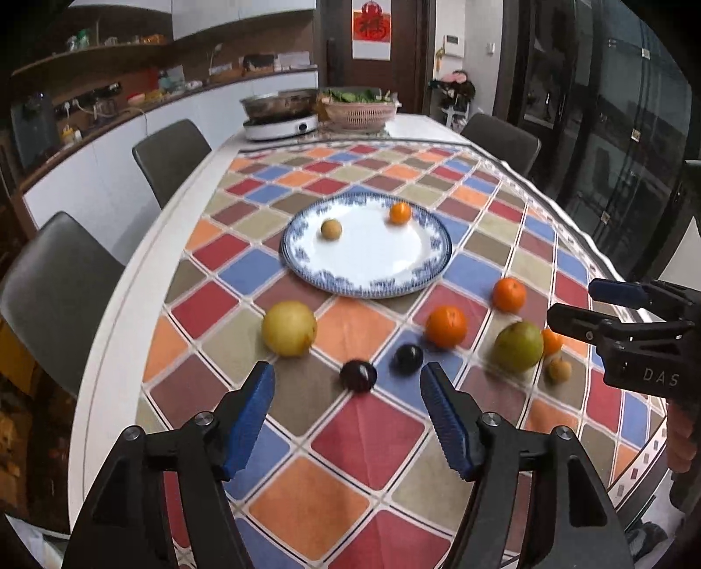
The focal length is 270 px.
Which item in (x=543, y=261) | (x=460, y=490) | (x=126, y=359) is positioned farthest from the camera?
(x=543, y=261)

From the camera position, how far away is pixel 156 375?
217mm

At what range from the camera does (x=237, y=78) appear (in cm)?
129.5

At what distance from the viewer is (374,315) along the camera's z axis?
269 millimetres

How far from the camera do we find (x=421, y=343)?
0.246 meters

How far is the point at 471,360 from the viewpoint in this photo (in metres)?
0.232

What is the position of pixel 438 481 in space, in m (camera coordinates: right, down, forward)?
(0.069, 0.140, 0.162)

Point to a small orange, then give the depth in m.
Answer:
(400, 212), 0.354 m

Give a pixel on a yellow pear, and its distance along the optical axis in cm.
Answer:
[289,328], 21.1 cm

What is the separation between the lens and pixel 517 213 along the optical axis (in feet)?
1.386

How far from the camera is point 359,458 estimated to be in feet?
0.588

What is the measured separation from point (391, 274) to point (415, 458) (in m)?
0.195

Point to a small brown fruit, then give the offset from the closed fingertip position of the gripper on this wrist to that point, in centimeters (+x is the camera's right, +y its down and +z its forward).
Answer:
(331,229), offset (-2.0, -12.2, 20.5)

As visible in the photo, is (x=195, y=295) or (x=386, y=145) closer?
(x=195, y=295)

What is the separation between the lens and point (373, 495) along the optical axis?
15.9 centimetres

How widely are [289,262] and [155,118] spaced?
1403 mm

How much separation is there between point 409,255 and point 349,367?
17.6 centimetres

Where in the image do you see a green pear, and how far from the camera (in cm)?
(518, 347), 19.6 cm

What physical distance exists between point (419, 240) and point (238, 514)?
0.365m

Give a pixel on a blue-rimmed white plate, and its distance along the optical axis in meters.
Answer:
[421, 280], 0.283 meters

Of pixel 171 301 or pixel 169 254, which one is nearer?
pixel 171 301

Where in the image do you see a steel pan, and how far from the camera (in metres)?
[281, 114], 0.648 metres

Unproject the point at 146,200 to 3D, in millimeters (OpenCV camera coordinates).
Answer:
(-935, -453, 940)
